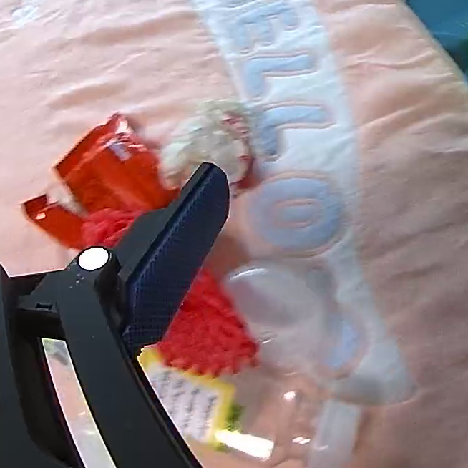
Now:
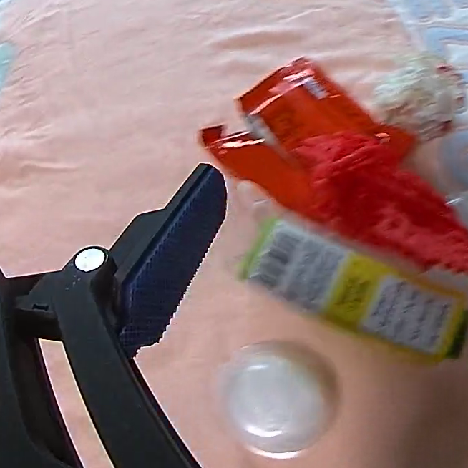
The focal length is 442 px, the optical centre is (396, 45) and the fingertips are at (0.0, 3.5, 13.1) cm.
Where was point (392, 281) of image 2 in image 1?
[159, 368]
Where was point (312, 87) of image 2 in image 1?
[117, 148]
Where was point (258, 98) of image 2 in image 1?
[71, 164]
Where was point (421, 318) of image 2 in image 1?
[190, 407]
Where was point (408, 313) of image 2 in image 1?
[177, 401]
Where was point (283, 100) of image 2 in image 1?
[89, 166]
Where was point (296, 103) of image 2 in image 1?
[102, 167]
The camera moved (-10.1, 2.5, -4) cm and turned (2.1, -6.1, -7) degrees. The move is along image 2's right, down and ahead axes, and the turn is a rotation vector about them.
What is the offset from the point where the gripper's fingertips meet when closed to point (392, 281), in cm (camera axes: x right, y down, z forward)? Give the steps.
In image 1: (159, 368)
Lens distortion: too large to triangulate
Depth: about 17.5 cm
Right of the camera: about -0.2 cm
Down from the camera: about 10.4 cm
Offset = (right, down, depth) - fingertips = (-0.2, 10.4, 17.5) - (0.0, 3.5, 13.1) = (-0.2, 6.9, 4.4) cm
Between the fingers? no
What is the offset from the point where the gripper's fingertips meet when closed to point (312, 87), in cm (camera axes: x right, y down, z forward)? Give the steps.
In image 1: (117, 148)
Lens distortion: too large to triangulate
Depth: about 28.6 cm
Right of the camera = (x - centre x) * depth / focal length = (312 - 396) * 28.6 / 442 = -5.4 cm
Down from the camera = (y - centre y) * depth / focal length = (87 - 45) * 28.6 / 442 = 2.7 cm
Offset = (right, down, depth) - fingertips = (-5.4, 2.7, 28.6) - (0.0, 3.5, 13.1) = (-5.4, -0.8, 15.5) cm
Between the fingers? no
